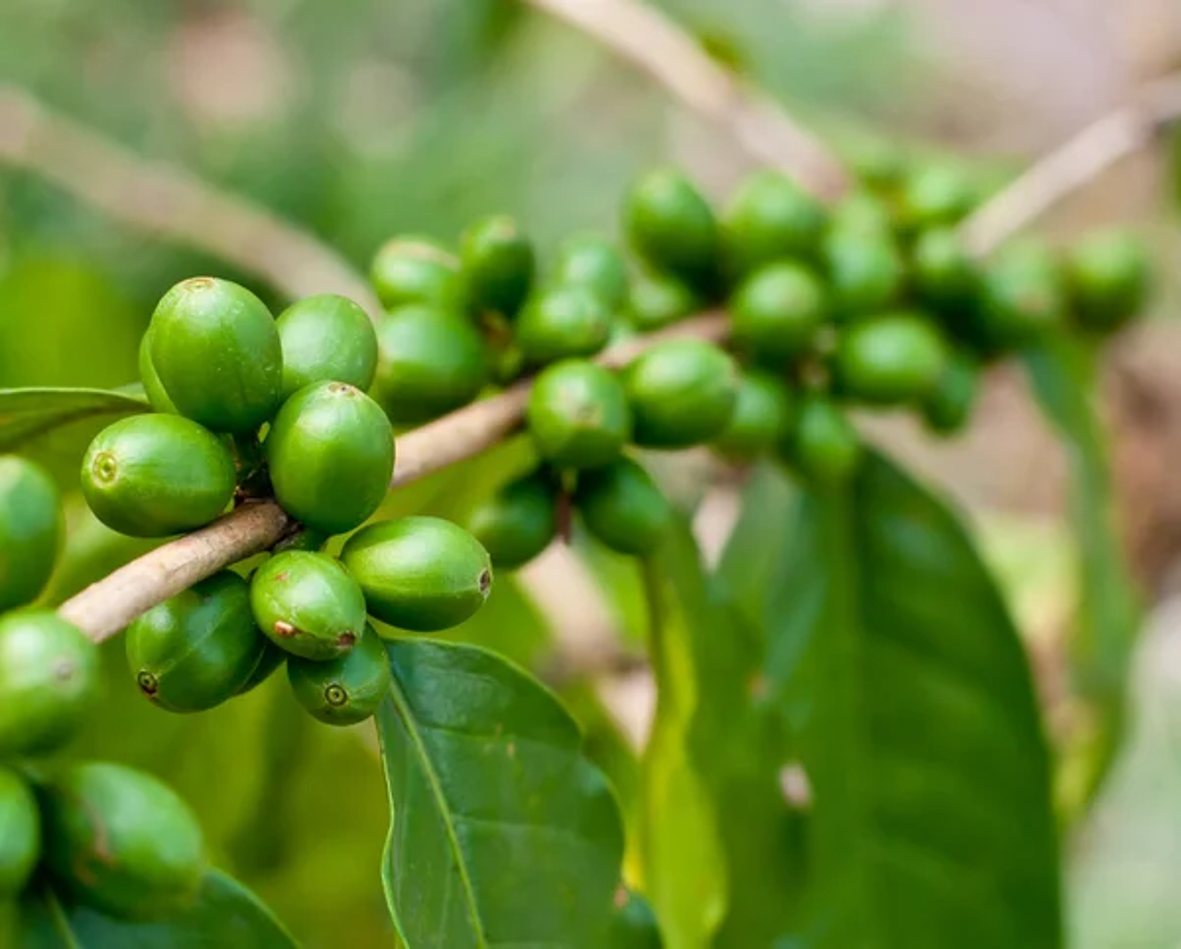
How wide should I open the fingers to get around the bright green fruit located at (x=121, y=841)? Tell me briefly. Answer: Just about 1.2cm.
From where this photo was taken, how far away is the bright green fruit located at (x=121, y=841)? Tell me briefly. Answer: Roughly 16.0cm.
